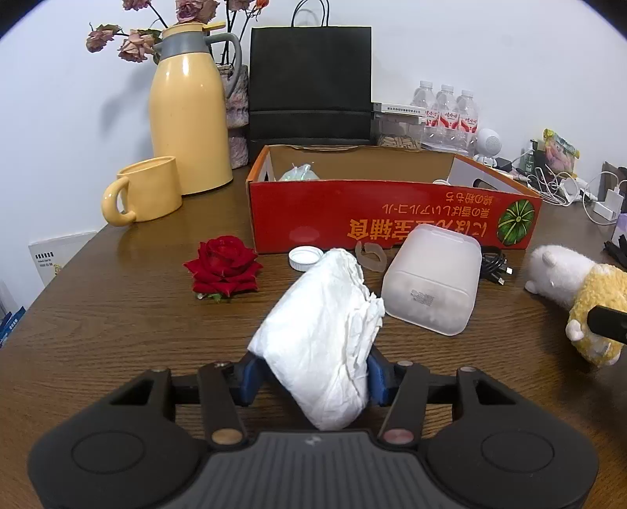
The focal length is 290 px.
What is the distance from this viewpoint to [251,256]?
21.3 centimetres

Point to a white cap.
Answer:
[305,258]

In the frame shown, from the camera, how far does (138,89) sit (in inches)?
20.72

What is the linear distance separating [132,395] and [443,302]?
17.1 cm

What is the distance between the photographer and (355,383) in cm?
11.9

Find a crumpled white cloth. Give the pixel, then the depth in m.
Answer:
(325, 333), 0.121 m

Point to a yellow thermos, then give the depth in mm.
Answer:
(188, 113), 372 mm

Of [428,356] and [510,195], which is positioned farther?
[510,195]

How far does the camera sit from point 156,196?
1.156 ft

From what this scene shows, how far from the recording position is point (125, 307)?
209 millimetres

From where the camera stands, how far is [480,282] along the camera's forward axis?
23.7cm

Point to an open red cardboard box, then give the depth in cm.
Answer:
[392, 219], 25.8 cm

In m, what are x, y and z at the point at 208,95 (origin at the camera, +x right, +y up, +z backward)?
(-0.172, 0.304, -0.377)

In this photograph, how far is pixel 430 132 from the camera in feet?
2.006

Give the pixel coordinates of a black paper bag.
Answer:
(311, 82)

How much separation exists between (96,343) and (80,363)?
0.022 metres

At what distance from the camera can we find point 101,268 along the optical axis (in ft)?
0.859

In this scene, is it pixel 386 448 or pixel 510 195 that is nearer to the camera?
pixel 386 448

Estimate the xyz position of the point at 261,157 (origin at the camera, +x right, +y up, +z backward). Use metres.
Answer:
(-0.064, 0.151, -0.324)

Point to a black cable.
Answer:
[495,266]

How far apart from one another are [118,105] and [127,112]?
4.1 centimetres

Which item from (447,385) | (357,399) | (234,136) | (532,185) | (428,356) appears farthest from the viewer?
(532,185)

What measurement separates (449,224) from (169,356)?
0.887 ft
